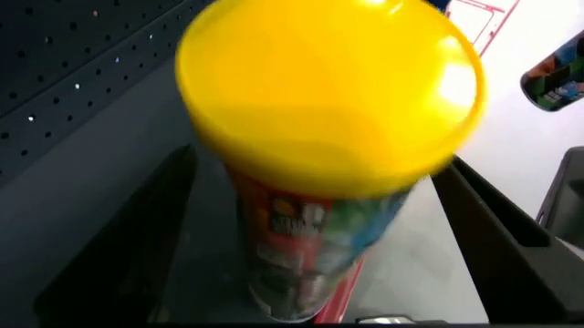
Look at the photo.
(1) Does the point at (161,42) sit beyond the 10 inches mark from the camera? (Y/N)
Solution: Y
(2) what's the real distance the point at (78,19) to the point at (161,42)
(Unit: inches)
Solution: 4.4
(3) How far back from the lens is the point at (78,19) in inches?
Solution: 11.2
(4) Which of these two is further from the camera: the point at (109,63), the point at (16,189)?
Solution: point at (109,63)
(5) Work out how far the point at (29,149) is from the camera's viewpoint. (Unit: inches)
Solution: 11.6
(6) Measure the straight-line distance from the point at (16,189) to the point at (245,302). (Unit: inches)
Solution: 9.8
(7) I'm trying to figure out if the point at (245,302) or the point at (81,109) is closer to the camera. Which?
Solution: point at (245,302)
